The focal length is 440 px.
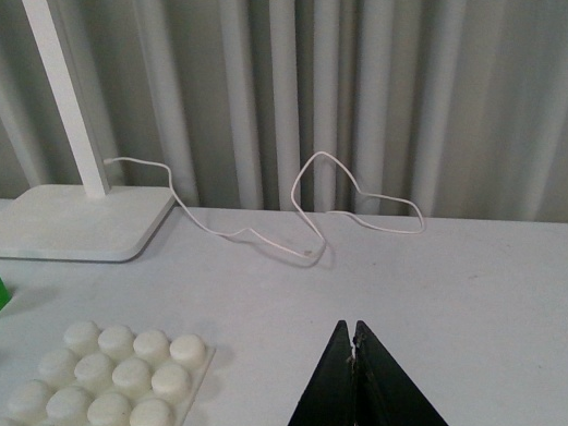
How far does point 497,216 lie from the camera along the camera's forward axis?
0.599 metres

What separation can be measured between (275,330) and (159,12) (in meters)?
0.389

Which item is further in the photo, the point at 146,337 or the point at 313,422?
the point at 146,337

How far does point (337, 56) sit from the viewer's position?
19.78 inches

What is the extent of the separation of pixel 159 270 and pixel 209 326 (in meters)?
0.110

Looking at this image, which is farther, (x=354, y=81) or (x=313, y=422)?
(x=354, y=81)

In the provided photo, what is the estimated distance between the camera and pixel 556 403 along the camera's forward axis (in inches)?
11.91

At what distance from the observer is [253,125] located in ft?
1.879

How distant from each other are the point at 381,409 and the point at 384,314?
13.60 inches

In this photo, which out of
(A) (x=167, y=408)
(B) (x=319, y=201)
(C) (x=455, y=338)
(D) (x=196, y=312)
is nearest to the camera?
(A) (x=167, y=408)

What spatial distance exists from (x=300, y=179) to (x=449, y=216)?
0.217 metres

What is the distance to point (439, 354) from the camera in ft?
1.152

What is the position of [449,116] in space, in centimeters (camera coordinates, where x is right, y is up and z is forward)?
(20.1, 11.7, 52.1)

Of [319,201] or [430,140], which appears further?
[319,201]

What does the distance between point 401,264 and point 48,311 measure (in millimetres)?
361

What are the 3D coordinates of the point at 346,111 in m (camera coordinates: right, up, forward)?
(0.078, 0.126, 0.544)

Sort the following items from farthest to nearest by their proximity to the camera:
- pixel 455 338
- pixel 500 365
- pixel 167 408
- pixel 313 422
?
pixel 455 338
pixel 500 365
pixel 167 408
pixel 313 422

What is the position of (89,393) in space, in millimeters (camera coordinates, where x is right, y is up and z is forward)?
(-141, -132, 315)

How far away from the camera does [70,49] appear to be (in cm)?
52.2

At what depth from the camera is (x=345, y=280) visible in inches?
17.61

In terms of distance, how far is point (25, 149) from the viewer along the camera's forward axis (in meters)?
0.645

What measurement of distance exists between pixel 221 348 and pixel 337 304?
0.117 meters

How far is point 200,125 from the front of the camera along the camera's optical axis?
1.984 feet
